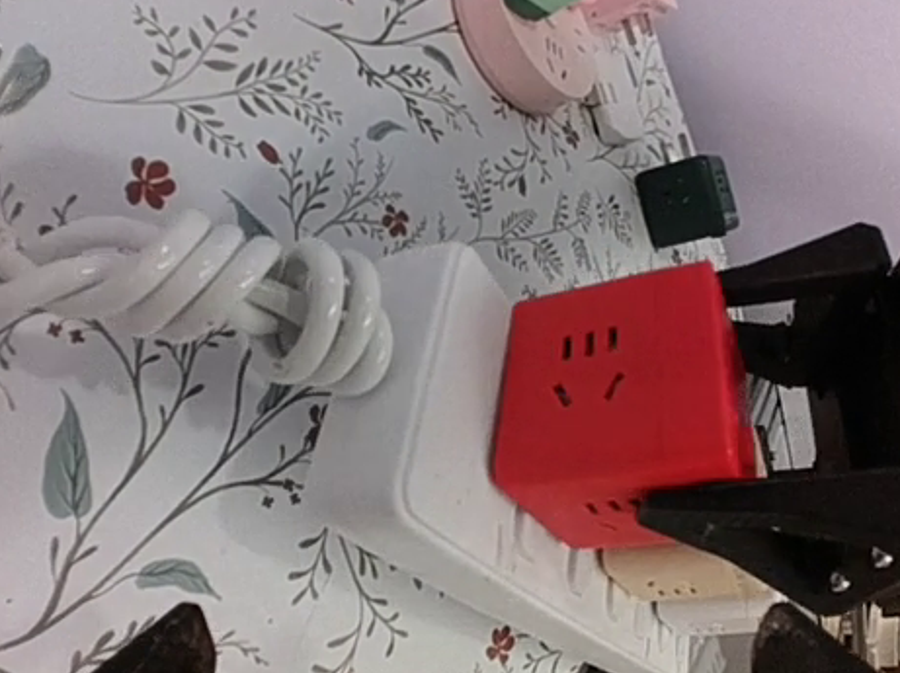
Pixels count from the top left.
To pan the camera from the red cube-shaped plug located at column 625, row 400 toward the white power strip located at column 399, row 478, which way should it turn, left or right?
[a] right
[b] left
[b]
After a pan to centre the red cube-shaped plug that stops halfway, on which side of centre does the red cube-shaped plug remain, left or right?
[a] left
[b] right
[b]
